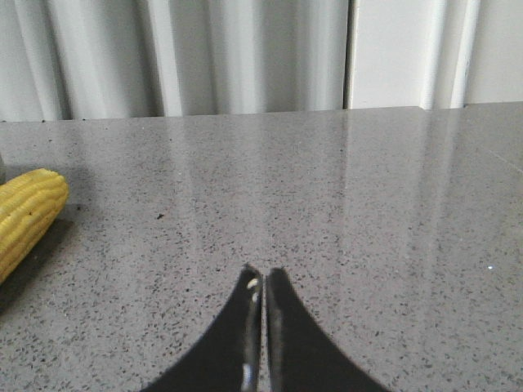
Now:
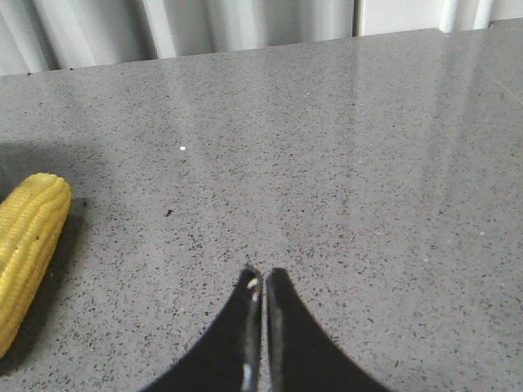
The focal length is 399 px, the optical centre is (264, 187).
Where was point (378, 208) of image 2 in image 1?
[362, 219]
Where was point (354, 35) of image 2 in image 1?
[343, 108]
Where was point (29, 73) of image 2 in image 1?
[43, 121]
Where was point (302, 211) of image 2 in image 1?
[289, 219]
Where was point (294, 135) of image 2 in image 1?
[285, 168]
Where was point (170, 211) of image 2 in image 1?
[161, 215]
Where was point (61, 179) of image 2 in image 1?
[62, 177]
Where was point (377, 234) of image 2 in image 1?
[361, 237]
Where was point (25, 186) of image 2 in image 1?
[27, 174]
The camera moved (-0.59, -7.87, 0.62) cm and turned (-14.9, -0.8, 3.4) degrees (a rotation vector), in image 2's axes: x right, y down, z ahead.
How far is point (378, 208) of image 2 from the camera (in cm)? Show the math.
In image 1: (362, 219)
Lens distortion: small
With the camera's turn undone = (362, 219) rotated by (14.9, 0.8, -3.4) degrees = (368, 108)
Disparity in y = 108 - 208 = -100 px
Pixels from centre = 108 - 187 = -79 px
Depth = (focal length · move down - pixels from centre · move ahead) / disparity = (399 · (-7.87) - (-79) · 0.62) / (-100) = (-3140.13 - (-48.98)) / (-100) = -3091.15 / (-100) = 30.9 cm
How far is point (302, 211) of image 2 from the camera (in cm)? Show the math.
In image 1: (289, 219)
Lens distortion: small
With the camera's turn undone = (289, 219) rotated by (14.9, 0.8, -3.4) degrees = (294, 113)
Disparity in y = 113 - 211 = -98 px
Pixels from centre = 113 - 187 = -74 px
Depth = (focal length · move down - pixels from centre · move ahead) / disparity = (399 · (-7.87) - (-74) · 0.62) / (-98) = (-3140.13 - (-45.88)) / (-98) = -3094.25 / (-98) = 31.6 cm
